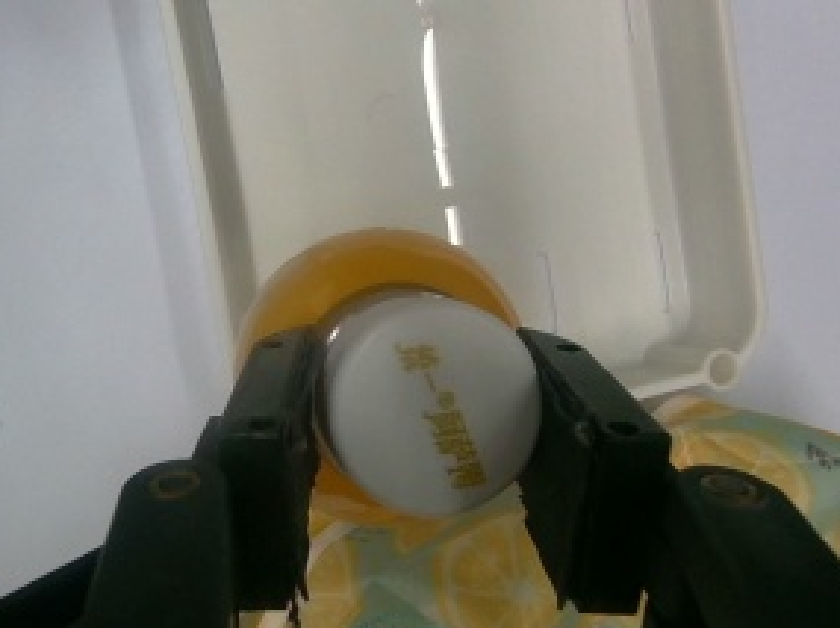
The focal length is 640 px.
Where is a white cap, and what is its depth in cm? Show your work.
Position in the image: (431, 414)
Edge pixels: (430, 296), (430, 514)
Apparent size = 514 − 296 = 218 px
Real size ≈ 3.1 cm
Depth = focal length × real size / apparent size = 640 × 3.1 / 218 = 9.1 cm
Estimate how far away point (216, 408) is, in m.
0.25
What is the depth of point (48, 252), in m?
0.23
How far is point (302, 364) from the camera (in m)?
0.10
